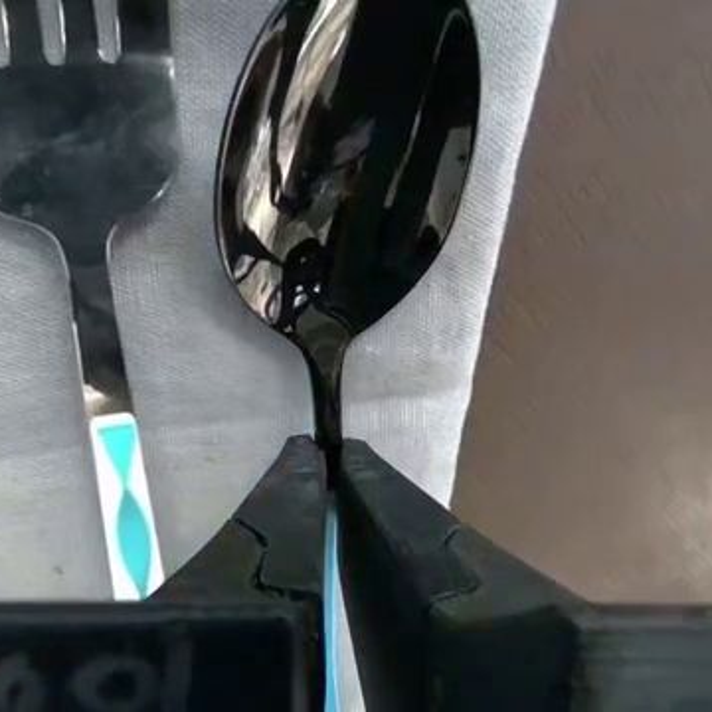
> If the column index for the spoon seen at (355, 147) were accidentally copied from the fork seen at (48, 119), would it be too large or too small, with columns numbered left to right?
too small
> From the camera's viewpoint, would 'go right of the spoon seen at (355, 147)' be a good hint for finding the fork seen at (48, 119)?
no
